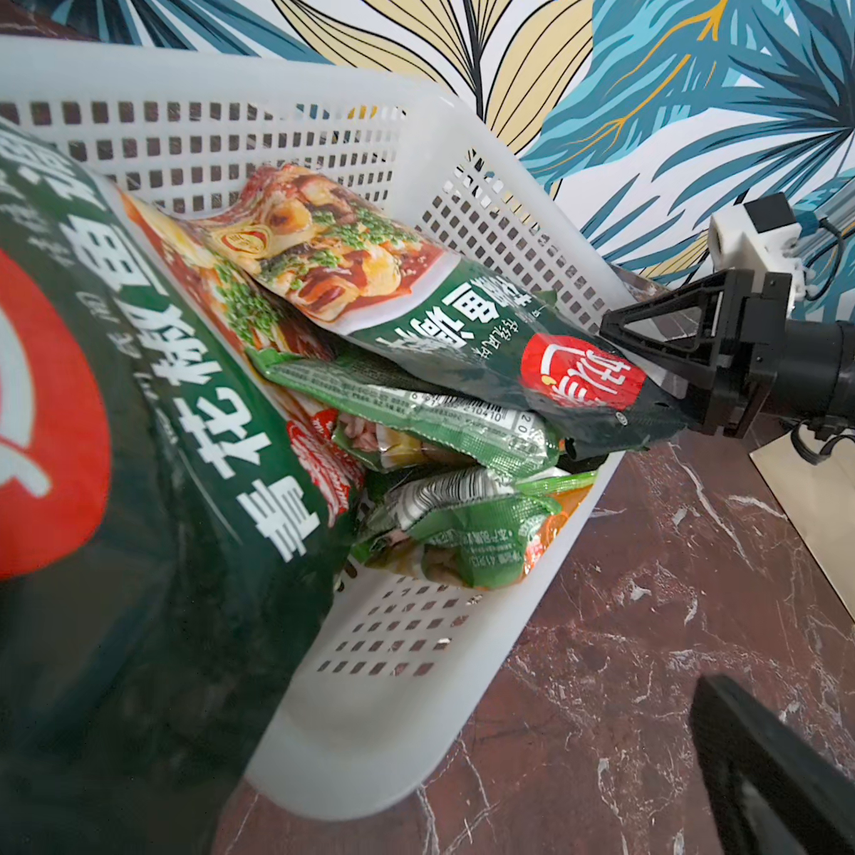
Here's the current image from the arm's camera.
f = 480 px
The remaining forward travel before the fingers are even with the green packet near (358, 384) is four inches.
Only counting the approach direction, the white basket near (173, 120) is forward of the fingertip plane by eight inches.
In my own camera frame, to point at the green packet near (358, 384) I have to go up.
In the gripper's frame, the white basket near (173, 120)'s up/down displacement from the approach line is four inches up.
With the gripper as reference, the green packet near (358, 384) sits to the left.
